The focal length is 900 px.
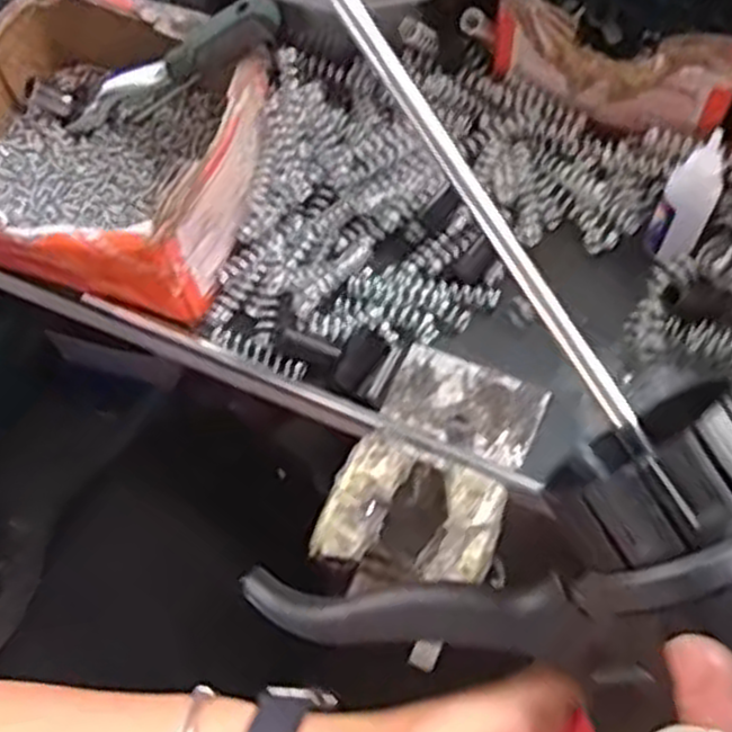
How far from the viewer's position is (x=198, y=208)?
0.44 meters

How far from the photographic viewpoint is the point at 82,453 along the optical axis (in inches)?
41.59

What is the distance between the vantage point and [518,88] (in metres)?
0.52

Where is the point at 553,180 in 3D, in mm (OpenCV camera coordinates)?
(102, -101, 507)

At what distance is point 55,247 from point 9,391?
58.0cm

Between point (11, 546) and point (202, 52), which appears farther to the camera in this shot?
point (11, 546)

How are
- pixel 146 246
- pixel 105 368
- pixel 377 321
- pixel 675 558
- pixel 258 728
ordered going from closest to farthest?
pixel 675 558 → pixel 258 728 → pixel 146 246 → pixel 377 321 → pixel 105 368

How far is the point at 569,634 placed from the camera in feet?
0.93

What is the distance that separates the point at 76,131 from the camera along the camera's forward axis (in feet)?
1.70

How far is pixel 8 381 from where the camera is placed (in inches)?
37.35

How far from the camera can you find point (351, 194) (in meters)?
0.51

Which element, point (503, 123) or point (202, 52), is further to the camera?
point (503, 123)

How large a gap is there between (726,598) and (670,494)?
0.03 m

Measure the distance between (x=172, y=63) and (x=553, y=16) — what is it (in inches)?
7.88

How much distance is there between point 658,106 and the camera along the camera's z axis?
492mm

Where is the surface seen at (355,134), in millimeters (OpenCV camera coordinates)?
(-6, -128, 513)

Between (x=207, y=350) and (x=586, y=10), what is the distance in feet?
0.94

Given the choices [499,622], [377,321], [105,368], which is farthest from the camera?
[105,368]

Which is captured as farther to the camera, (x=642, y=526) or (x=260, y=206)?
(x=260, y=206)

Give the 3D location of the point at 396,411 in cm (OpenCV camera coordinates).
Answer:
(1.5, 2.3, 45.1)

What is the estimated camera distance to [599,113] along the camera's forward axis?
0.50 meters

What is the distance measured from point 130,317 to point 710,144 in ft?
1.00

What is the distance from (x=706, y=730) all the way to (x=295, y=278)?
0.31 metres
